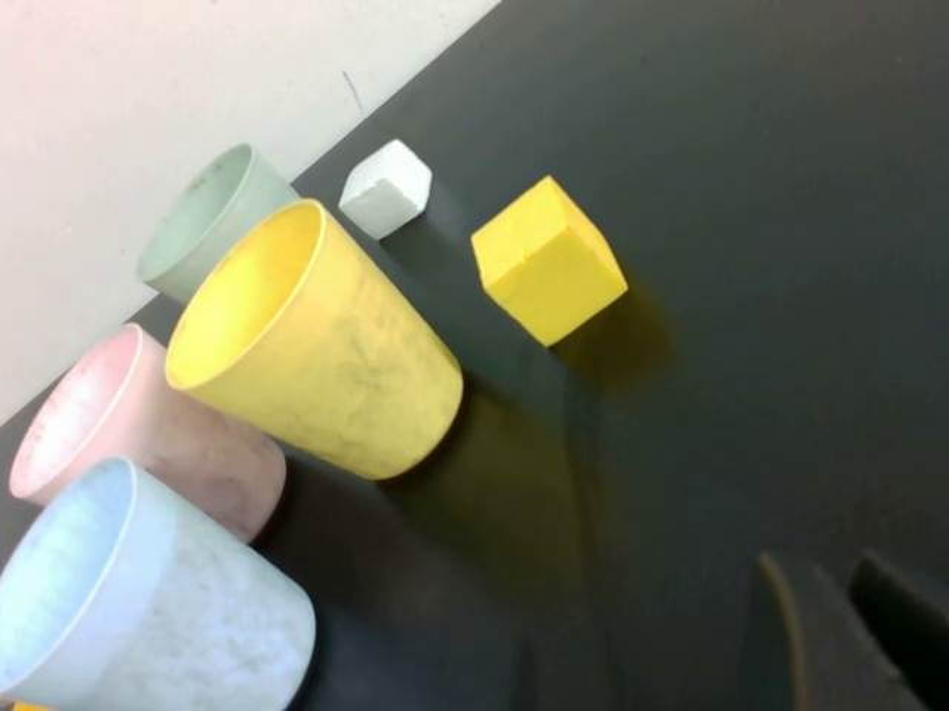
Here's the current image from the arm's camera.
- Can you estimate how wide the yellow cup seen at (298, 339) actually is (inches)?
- about 2.6 inches
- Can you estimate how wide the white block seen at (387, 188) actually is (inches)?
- about 1.8 inches
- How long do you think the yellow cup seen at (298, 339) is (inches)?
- about 4.1 inches
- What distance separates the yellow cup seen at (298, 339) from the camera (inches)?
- about 10.9 inches
